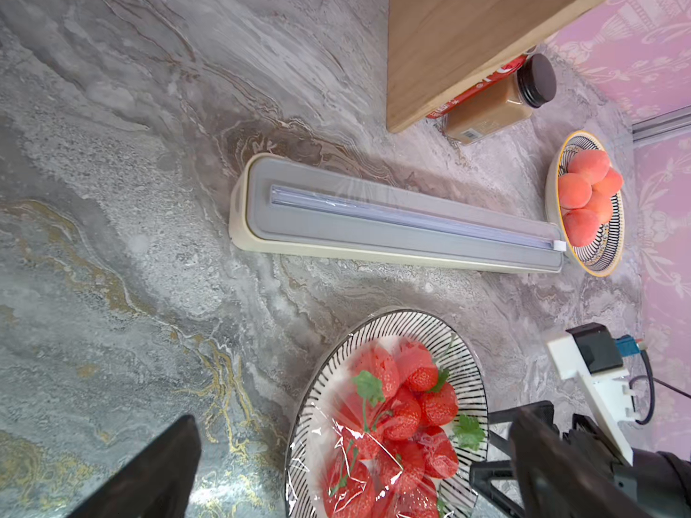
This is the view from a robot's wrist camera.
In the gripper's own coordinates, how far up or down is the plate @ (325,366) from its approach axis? Down by 10.0 centimeters.
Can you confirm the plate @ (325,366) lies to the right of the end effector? No.
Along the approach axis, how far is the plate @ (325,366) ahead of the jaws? Approximately 11.8 centimeters.
